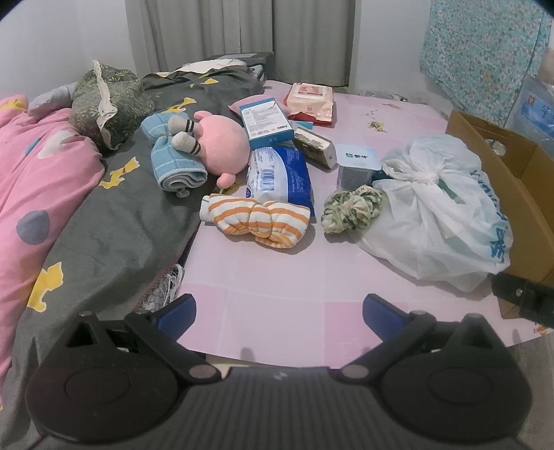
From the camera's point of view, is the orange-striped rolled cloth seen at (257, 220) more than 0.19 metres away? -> Yes.
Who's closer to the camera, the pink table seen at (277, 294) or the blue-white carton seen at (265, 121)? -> The pink table is nearer.
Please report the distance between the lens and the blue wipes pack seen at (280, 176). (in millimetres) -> The blue wipes pack seen at (280, 176) sits about 330 millimetres away.
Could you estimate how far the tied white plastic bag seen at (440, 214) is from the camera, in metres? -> The depth is 0.238 metres.
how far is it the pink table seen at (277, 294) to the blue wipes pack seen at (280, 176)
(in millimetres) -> Around 151 millimetres.
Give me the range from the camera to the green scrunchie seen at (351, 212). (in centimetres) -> Depth: 28.5 centimetres.
